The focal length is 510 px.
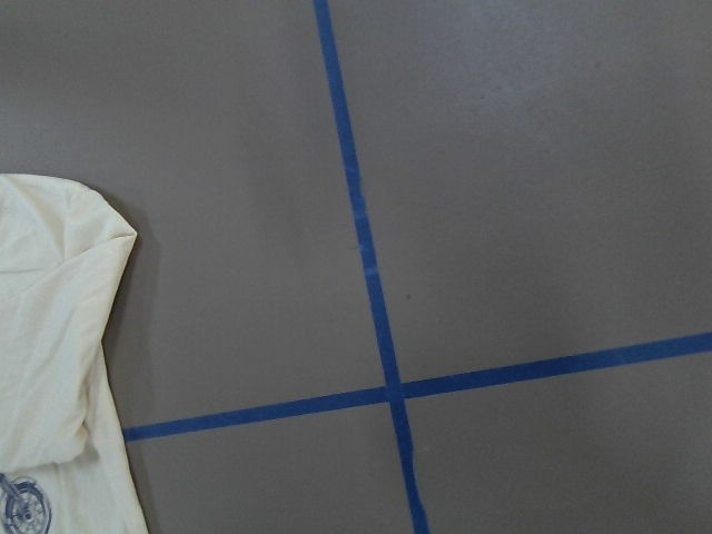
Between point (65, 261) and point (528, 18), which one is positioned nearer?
point (528, 18)

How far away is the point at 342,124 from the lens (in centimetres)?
34.4

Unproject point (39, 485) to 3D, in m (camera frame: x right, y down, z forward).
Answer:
(-0.252, 0.174, 0.405)

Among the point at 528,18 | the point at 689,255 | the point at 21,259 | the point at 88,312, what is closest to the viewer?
the point at 689,255

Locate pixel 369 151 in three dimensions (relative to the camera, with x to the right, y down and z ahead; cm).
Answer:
(0.8, -7.4, 33.7)

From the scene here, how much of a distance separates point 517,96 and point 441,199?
3.01 inches

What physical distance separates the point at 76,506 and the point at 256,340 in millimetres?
200

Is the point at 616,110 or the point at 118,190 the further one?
the point at 118,190

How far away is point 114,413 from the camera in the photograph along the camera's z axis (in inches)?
14.97

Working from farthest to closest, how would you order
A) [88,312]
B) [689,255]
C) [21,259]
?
1. [21,259]
2. [88,312]
3. [689,255]

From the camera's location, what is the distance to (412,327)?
0.33 metres

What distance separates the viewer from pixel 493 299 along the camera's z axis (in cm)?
31.1

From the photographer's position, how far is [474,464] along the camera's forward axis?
311mm

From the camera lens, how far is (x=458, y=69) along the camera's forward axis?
0.32 meters

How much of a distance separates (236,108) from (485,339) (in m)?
0.23

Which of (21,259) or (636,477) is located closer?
(636,477)

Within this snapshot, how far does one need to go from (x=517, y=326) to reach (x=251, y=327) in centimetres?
17.7

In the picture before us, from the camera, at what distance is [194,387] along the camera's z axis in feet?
1.21

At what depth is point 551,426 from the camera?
0.982 feet

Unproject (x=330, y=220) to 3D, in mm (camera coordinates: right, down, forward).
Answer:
(-18, -30, 344)

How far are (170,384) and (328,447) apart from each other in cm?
12.7

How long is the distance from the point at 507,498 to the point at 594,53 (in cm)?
26.6

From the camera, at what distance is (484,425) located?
310 millimetres
